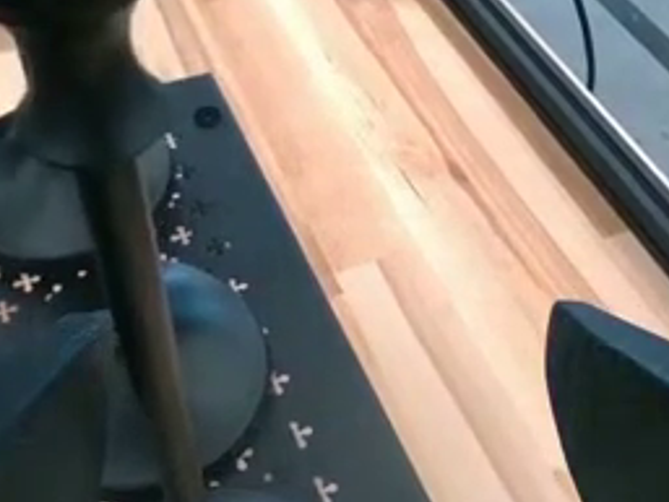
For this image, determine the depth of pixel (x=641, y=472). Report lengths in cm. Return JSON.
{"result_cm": 9.0}

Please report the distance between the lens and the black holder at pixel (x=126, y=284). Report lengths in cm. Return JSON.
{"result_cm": 7.7}

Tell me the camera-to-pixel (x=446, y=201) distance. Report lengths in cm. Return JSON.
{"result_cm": 45.4}

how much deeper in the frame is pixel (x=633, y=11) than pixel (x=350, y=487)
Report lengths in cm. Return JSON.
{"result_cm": 177.7}

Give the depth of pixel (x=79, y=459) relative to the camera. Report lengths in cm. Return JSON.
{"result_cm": 8.8}

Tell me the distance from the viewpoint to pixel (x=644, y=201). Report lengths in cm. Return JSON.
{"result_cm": 44.4}

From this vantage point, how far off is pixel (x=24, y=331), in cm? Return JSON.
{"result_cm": 23.4}

